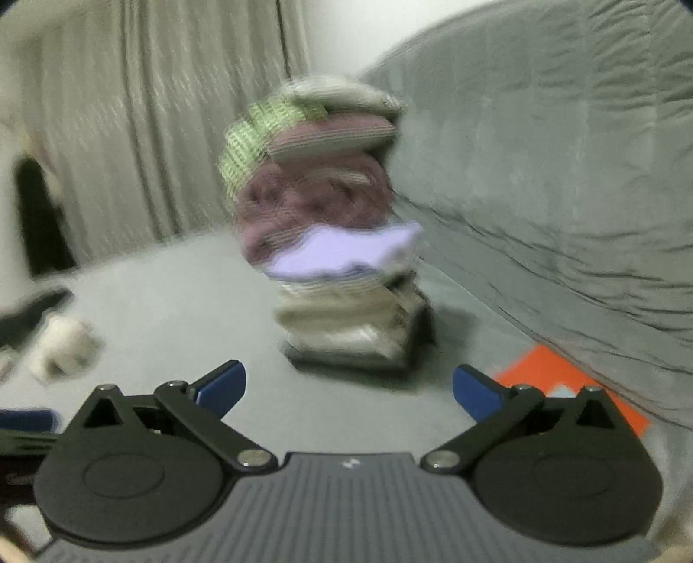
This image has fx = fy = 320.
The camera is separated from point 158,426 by 7.5 cm.
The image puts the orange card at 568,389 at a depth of 34.6 cm.
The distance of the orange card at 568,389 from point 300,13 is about 280.4 cm.
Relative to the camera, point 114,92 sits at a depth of 159.2 cm.
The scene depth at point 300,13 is 182.9 cm.
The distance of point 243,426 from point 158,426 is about 36.1 cm.
